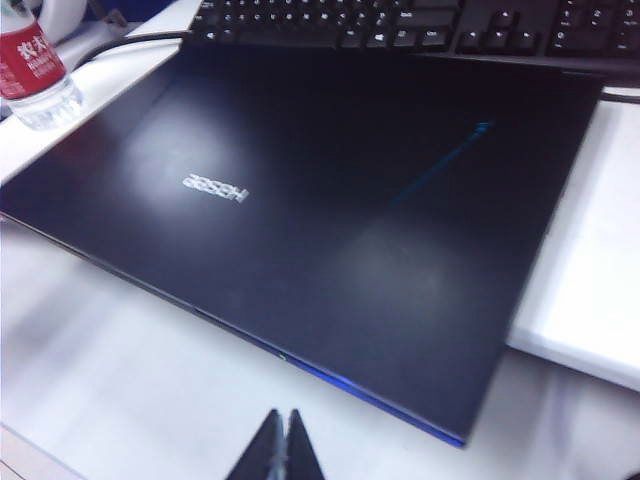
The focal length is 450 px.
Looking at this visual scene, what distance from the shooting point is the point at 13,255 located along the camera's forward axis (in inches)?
15.32

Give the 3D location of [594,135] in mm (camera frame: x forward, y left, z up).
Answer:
(270, -159, 61)

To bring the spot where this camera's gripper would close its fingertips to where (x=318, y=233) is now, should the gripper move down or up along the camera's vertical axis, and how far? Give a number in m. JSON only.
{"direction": "up", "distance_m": 0.040}

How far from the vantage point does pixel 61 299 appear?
34.2 centimetres

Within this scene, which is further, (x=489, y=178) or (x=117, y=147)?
(x=117, y=147)

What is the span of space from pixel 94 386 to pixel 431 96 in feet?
0.918

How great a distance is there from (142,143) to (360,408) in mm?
237

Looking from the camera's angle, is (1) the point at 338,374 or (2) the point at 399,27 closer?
(1) the point at 338,374

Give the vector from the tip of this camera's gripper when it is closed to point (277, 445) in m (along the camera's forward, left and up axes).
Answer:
(-0.011, 0.000, -0.001)

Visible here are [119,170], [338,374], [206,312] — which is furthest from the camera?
[119,170]

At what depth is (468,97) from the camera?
0.282m

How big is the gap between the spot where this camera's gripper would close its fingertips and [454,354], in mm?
98

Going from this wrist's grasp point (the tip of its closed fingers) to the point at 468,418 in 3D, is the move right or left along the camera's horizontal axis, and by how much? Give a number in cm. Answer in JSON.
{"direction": "right", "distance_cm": 5.9}

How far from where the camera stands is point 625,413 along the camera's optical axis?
0.216 meters

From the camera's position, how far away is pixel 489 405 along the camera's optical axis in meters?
0.230

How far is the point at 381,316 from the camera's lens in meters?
0.191

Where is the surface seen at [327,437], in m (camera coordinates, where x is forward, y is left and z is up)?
(0.235, -0.001, -0.103)

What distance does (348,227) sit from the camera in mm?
227

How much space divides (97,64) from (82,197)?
0.315 metres

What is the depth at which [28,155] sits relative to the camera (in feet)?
1.362

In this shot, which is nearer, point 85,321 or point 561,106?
point 561,106

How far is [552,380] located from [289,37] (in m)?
0.344

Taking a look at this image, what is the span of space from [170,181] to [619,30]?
0.309 metres

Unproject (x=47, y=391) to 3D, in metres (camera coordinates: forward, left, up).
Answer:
(0.290, 0.177, -0.097)

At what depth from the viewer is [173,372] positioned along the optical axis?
28.0 cm

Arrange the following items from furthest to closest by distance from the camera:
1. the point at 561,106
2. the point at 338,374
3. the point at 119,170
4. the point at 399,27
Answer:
the point at 399,27 → the point at 119,170 → the point at 561,106 → the point at 338,374

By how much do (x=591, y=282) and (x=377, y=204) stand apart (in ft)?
0.341
